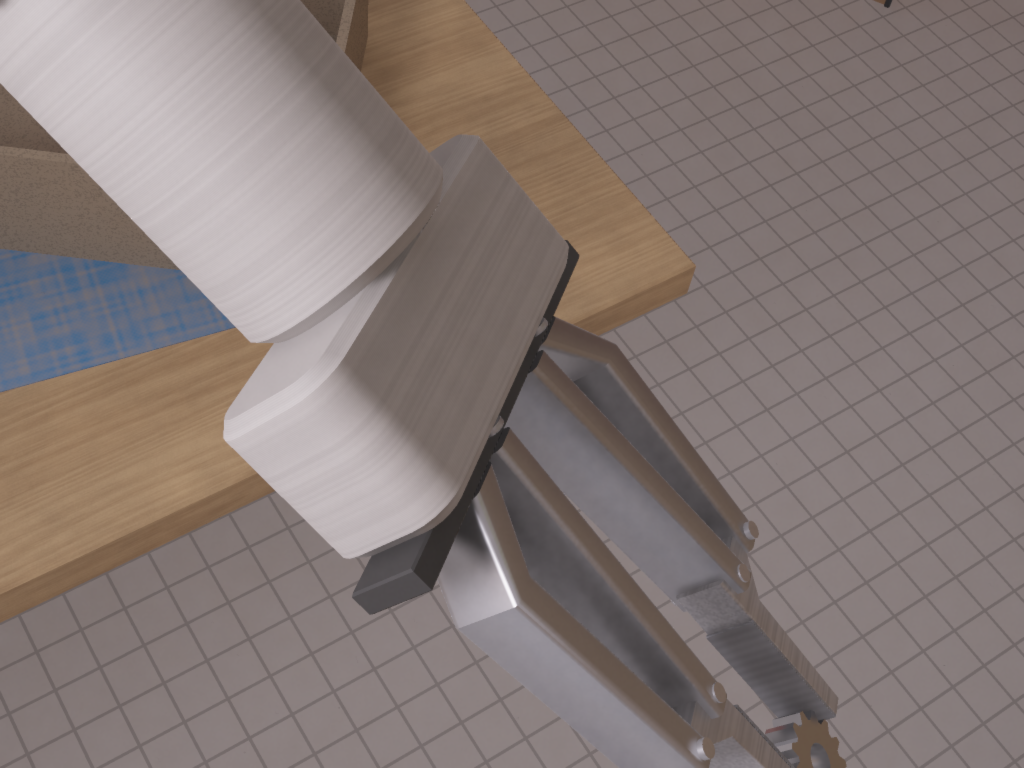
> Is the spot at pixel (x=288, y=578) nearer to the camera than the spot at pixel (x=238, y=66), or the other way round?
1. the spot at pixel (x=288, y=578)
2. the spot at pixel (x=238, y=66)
2. the spot at pixel (x=238, y=66)
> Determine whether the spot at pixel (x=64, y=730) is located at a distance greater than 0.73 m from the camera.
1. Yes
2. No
1. Yes
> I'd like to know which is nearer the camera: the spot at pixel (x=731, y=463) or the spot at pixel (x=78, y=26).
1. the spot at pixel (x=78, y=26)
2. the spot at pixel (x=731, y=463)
1. the spot at pixel (x=78, y=26)
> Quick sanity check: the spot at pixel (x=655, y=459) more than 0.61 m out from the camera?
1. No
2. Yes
1. No
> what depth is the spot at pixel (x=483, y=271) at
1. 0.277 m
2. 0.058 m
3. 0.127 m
1. 0.277 m
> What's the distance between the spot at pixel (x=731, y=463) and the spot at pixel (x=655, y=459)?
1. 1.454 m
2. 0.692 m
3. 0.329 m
1. 1.454 m
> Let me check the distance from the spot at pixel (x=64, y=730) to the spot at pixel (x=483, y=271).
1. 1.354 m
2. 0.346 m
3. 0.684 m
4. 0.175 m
1. 1.354 m
